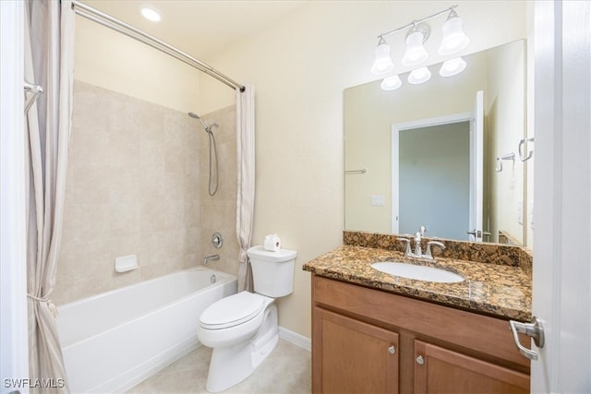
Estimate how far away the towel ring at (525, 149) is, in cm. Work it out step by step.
Edge pixels: (525, 137), (525, 161)
Real span: about 11.8 cm
Apparent span = 161 - 137 = 24 px
Focal length: about 230 px
Distance = focal length * real span / apparent span = 230 * 11.8 / 24 = 113.1 cm
